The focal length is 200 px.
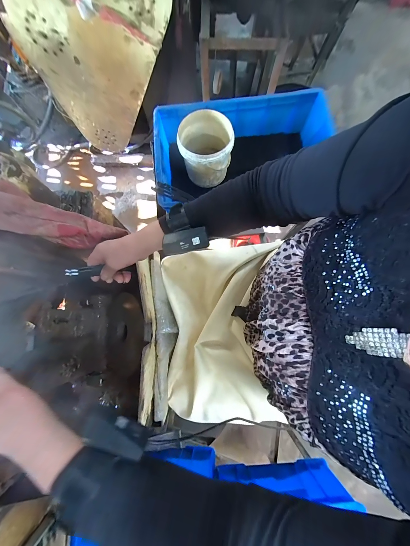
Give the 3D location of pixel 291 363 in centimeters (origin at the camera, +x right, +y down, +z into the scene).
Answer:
(8.9, 9.4, 20.7)

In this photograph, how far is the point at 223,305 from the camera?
466 mm

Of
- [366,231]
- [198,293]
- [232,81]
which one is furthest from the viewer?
[232,81]

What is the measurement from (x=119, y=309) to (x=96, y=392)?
0.780ft

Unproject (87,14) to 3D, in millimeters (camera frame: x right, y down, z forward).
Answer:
(-400, -881, 681)

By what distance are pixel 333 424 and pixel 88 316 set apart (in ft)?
1.736

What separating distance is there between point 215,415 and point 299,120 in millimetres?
931

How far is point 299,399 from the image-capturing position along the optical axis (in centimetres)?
19.9

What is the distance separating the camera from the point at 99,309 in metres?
0.534

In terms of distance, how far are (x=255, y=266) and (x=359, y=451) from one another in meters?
0.328

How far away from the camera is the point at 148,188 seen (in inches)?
54.49

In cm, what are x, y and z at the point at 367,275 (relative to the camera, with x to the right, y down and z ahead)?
(14.5, 0.2, 17.9)

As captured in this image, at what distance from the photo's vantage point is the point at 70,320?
44.4 centimetres

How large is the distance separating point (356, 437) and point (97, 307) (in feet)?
1.808

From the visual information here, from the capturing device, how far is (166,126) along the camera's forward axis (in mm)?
663

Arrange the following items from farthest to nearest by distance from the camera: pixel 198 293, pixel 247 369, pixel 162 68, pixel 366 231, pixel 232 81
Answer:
1. pixel 232 81
2. pixel 162 68
3. pixel 198 293
4. pixel 247 369
5. pixel 366 231

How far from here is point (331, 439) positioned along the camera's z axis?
0.600ft

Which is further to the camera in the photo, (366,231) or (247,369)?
(247,369)

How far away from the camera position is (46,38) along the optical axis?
0.737 metres

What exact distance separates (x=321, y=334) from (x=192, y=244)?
20.2cm

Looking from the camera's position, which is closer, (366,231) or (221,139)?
(366,231)

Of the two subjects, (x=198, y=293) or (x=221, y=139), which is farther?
(x=221, y=139)

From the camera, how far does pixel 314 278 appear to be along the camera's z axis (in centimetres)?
21.0
